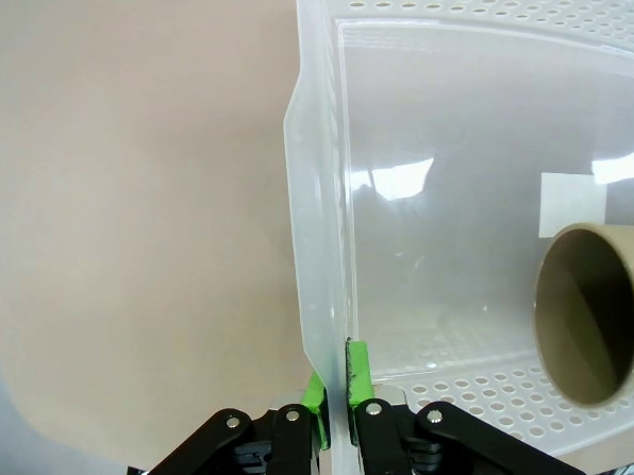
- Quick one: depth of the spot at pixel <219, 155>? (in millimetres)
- Depth: 227 mm.
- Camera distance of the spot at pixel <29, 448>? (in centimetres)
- Depth: 36 cm.
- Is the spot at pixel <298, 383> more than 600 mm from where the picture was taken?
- no
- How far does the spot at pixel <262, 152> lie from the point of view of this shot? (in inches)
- It's about 9 in away.
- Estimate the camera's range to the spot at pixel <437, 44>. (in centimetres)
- Estimated at 19 cm.
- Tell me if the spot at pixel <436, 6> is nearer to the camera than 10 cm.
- no
